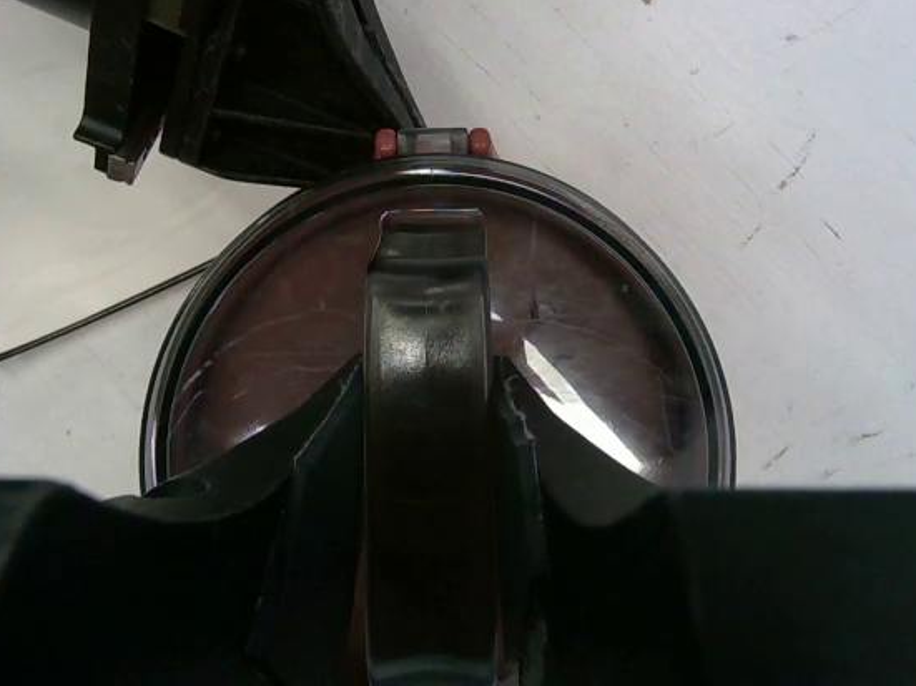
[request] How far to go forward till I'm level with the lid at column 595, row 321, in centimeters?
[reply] I'd say 1.5 cm.
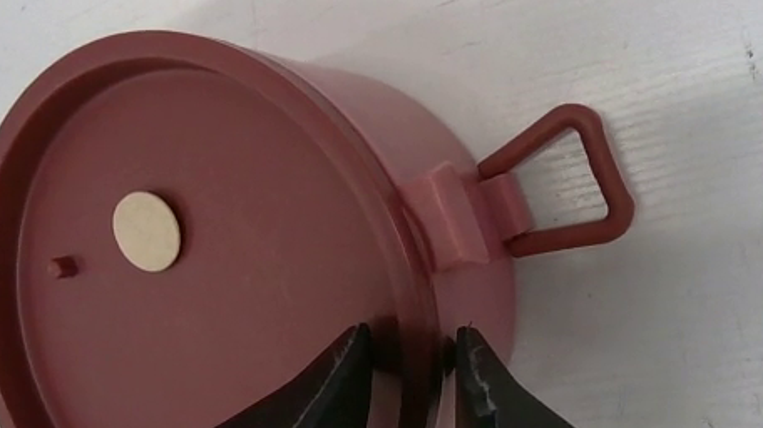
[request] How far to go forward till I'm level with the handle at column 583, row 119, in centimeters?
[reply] I'd say 6.8 cm.
